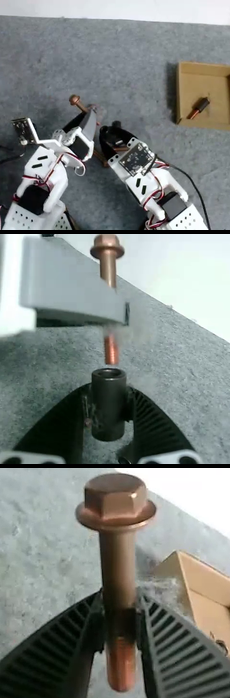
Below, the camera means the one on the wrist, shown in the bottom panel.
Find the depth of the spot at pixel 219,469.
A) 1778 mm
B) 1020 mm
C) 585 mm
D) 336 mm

C

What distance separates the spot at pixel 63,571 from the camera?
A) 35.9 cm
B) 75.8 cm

A

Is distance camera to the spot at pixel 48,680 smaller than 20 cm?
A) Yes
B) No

A

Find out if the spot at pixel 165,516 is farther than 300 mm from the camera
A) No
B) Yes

B

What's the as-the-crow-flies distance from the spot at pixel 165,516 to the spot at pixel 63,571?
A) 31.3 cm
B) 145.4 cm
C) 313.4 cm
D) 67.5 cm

A

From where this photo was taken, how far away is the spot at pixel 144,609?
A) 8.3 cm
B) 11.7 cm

B

